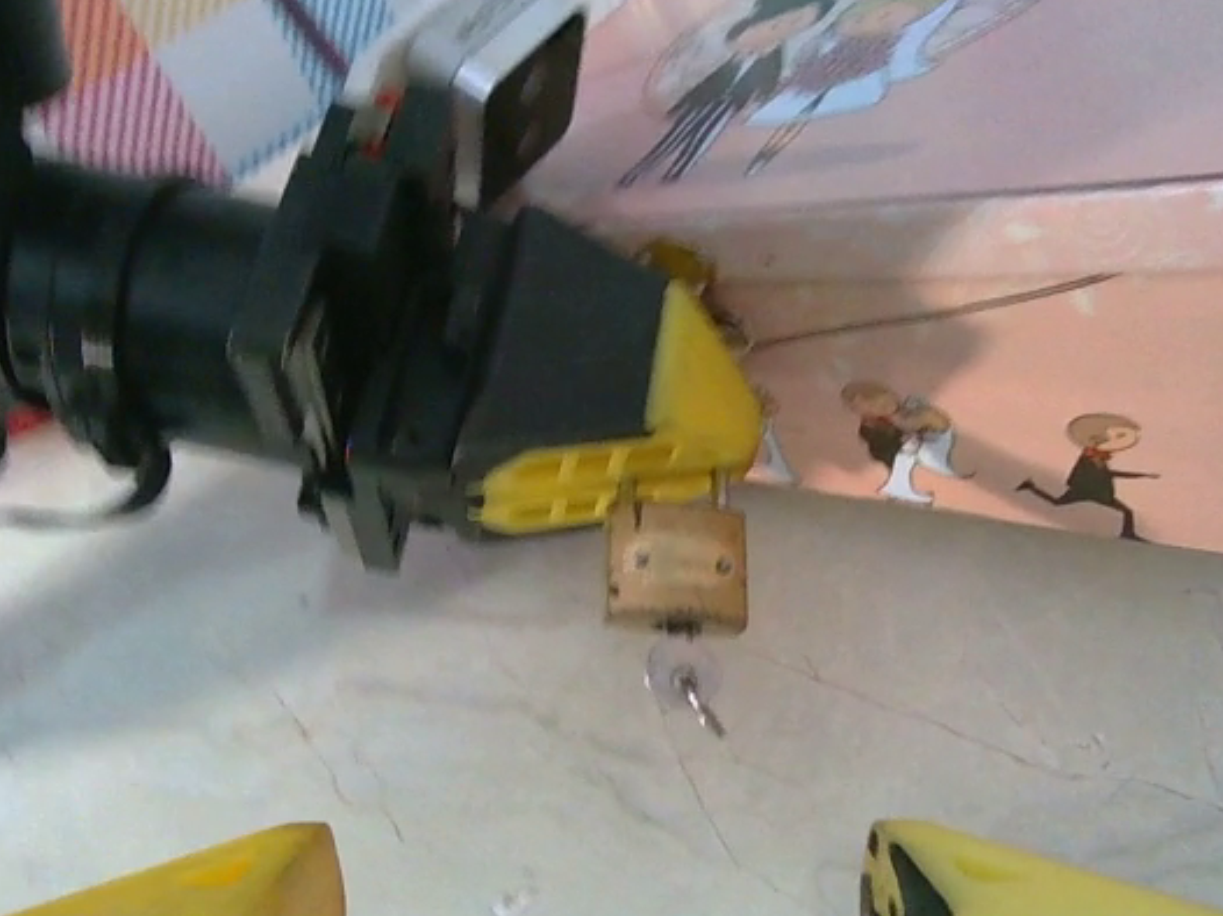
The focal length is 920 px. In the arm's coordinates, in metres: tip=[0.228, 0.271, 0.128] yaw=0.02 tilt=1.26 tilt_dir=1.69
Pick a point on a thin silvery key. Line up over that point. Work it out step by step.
Thin silvery key: pixel (684, 682)
Spot straight below the gripper: below the picture
Offset right in the picture ≈ -0.010 m
Offset up in the picture ≈ 0.100 m
Picture right, in the arm's axes = (cos(yaw), sin(yaw)) = (cos(0.02), sin(0.02)) = (1.000, 0.020)
Picture up, in the arm's axes = (-sin(yaw), cos(yaw)) = (-0.020, 1.000)
Move = offset right × picture right + offset up × picture up = -0.010 × (1.000, 0.020) + 0.100 × (-0.020, 1.000) = (-0.012, 0.100) m
Target = tip + move = (0.228, 0.271) + (-0.012, 0.100) = (0.216, 0.371) m
Distance to move = √((-0.012)² + 0.100²) = 0.101 m
Lined up to begin with (within 0.02 m)? 0.101 ≥ 0.02, so no
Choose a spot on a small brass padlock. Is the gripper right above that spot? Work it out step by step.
Small brass padlock: pixel (677, 568)
Spot straight below the gripper: below the picture
Offset right in the picture ≈ 0.002 m
Offset up in the picture ≈ 0.088 m
Picture right, in the arm's axes = (cos(yaw), sin(yaw)) = (cos(0.02), sin(0.02)) = (1.000, 0.020)
Picture up, in the arm's axes = (-sin(yaw), cos(yaw)) = (-0.020, 1.000)
Move = offset right × picture right + offset up × picture up = 0.002 × (1.000, 0.020) + 0.088 × (-0.020, 1.000) = (0.000, 0.088) m
Target = tip + move = (0.228, 0.271) + (0.000, 0.088) = (0.228, 0.359) m
Distance to move = √(0.000² + 0.088²) = 0.088 m
Lined up (within 0.02 m)? 0.088 ≥ 0.02, so no
